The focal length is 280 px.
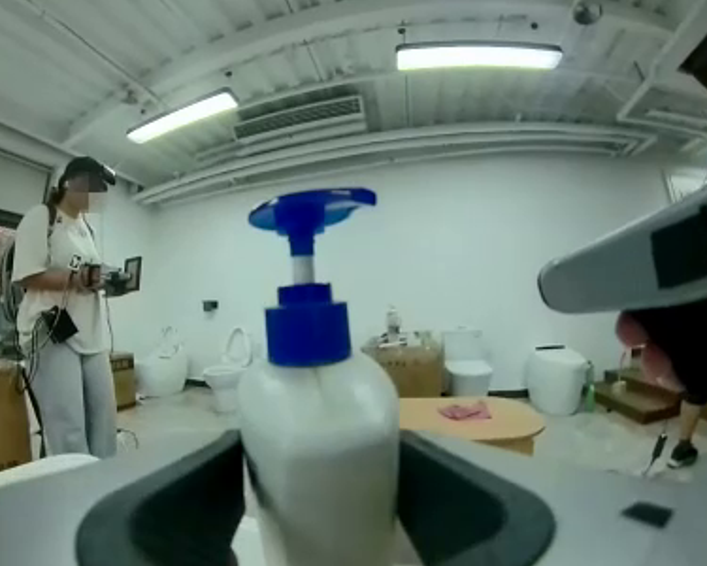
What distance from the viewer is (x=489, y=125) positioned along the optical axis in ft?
7.700

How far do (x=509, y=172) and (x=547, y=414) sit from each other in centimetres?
228.4

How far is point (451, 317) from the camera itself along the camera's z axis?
8.663 feet

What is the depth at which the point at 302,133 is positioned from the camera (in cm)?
250.6

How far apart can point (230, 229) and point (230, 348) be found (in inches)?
55.56

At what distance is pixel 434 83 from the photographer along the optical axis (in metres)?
2.238

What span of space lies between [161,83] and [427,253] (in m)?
2.705

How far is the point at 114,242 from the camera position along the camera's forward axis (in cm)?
272.1

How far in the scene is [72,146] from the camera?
77.06 inches

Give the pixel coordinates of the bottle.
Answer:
(315,472)

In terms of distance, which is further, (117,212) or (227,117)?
(117,212)

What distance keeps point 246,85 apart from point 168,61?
671 millimetres

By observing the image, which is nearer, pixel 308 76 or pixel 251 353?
pixel 308 76

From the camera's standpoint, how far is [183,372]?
2791 millimetres

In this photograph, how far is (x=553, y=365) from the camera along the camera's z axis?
197.0cm

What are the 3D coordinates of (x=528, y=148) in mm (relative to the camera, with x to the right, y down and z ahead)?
(1792, -1363, 2552)

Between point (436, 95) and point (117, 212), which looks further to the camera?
point (117, 212)

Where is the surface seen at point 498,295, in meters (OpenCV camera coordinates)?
(1.383, 0.109, 2.592)
